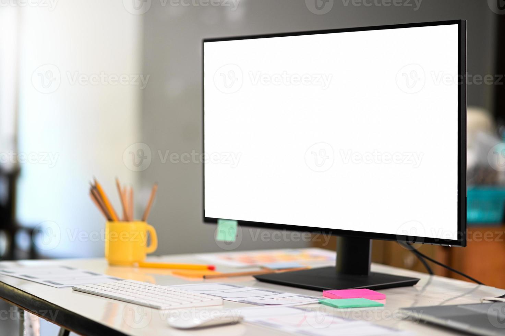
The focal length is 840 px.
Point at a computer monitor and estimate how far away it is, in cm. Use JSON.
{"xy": [340, 139], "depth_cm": 141.9}
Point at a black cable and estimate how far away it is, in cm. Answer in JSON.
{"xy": [440, 264], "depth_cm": 154.0}
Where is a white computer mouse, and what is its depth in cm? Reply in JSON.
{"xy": [203, 320], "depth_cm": 110.1}
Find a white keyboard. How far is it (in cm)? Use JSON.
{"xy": [149, 295], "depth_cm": 127.4}
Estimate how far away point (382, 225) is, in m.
1.37
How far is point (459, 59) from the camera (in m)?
1.31
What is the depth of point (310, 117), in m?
1.46
